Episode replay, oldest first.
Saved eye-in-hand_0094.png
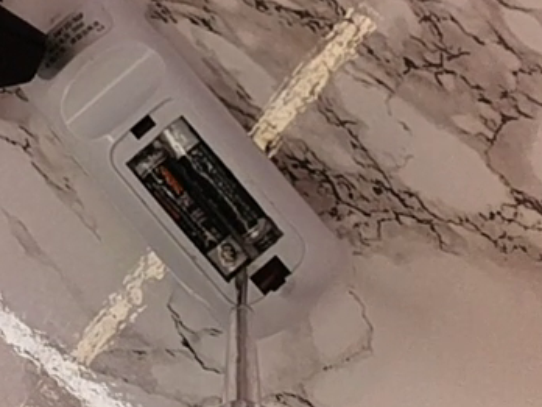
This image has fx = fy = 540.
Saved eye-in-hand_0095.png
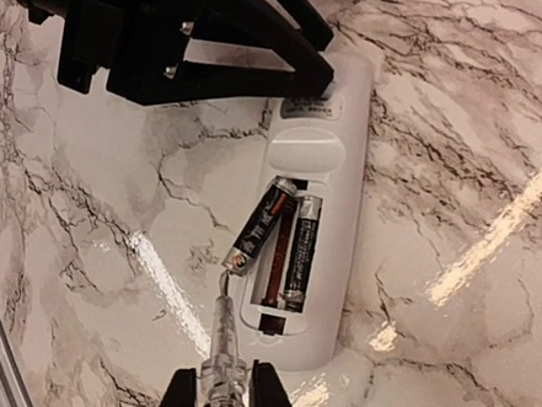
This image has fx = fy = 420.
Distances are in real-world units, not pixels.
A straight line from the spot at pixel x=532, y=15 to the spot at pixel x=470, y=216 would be 111 mm long.
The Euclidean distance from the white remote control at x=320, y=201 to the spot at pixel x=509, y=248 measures 82 mm.
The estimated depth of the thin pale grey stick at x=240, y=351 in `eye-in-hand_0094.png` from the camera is 119 mm.
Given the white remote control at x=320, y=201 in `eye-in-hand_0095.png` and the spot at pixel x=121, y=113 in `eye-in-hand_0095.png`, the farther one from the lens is the spot at pixel x=121, y=113 in `eye-in-hand_0095.png`.
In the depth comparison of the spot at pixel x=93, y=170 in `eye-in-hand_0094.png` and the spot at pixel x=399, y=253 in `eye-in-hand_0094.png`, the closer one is the spot at pixel x=93, y=170 in `eye-in-hand_0094.png`.
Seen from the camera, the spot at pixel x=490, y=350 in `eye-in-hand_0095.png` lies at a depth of 146 mm.
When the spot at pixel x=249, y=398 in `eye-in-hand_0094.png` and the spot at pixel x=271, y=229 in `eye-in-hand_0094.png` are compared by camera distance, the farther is the spot at pixel x=271, y=229 in `eye-in-hand_0094.png`.
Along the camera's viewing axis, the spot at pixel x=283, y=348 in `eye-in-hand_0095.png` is 156 mm out.
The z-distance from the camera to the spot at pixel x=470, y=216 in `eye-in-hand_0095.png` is 164 mm.
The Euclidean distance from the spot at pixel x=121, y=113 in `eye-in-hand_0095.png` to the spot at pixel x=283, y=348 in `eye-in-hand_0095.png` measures 170 mm.
